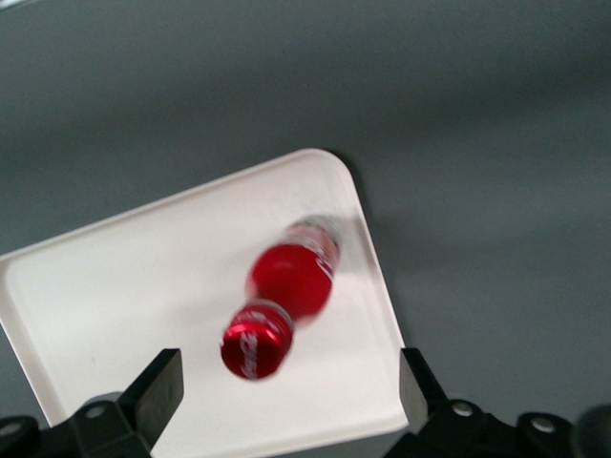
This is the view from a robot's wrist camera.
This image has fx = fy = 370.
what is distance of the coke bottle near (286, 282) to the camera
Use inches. 8.6 in.
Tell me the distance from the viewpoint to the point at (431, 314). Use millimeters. 326 mm.
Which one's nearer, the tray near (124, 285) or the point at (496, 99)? The point at (496, 99).
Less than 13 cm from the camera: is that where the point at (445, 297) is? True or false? False.
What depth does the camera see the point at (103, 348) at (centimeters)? 36.7 cm.
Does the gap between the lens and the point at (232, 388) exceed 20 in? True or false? False.
